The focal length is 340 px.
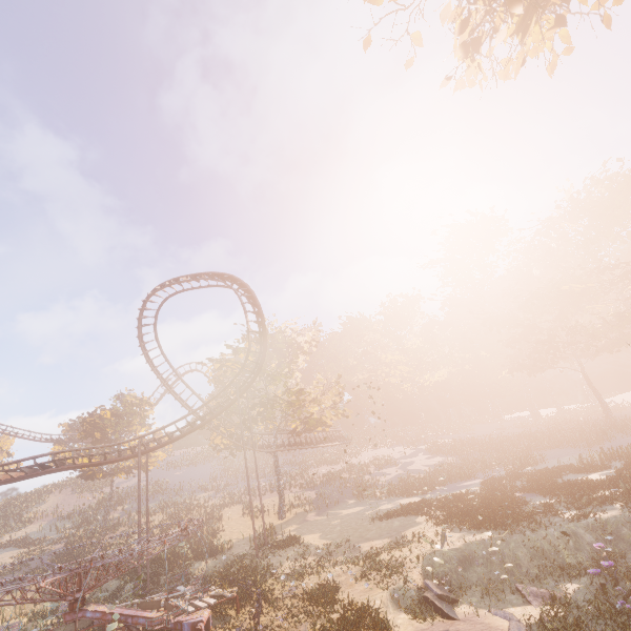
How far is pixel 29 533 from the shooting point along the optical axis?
42.9 metres

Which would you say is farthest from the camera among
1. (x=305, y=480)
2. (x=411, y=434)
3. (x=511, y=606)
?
(x=411, y=434)

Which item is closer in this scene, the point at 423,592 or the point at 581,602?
the point at 581,602

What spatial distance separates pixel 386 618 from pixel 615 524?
1053 cm

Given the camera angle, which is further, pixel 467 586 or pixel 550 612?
pixel 467 586

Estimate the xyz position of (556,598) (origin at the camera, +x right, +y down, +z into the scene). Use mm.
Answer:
(7510, 8839, 10578)

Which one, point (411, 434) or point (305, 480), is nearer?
point (305, 480)

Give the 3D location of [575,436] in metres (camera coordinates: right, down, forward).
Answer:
(31.05, 14.54, 40.59)

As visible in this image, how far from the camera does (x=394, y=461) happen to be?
46.5 m

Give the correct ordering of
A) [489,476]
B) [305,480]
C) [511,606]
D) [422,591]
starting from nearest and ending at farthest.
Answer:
[511,606] < [422,591] < [489,476] < [305,480]

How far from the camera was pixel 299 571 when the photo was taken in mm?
17728

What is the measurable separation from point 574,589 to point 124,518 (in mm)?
49148

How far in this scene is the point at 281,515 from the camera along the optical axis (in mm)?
33408

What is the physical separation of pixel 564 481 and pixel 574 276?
37.5 metres

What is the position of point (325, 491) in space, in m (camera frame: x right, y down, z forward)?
(1.14, 20.81, 39.69)

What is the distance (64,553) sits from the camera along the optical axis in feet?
109

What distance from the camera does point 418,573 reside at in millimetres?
14088

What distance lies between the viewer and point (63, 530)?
4218cm

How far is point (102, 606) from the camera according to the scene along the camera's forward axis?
44.6 ft

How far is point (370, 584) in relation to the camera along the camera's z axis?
48.1 feet

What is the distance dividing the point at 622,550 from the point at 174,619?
1661 centimetres

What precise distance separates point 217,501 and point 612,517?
40.2 metres

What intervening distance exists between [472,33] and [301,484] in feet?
146
